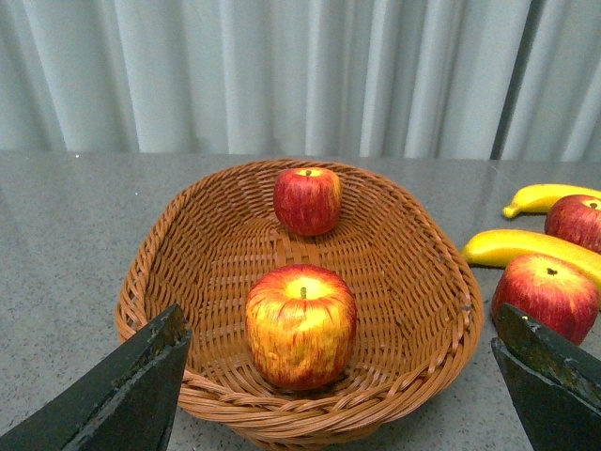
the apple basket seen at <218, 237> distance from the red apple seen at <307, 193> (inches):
4.2
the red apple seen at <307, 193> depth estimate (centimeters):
35.7
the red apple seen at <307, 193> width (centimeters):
6.8
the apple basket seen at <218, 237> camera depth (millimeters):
392
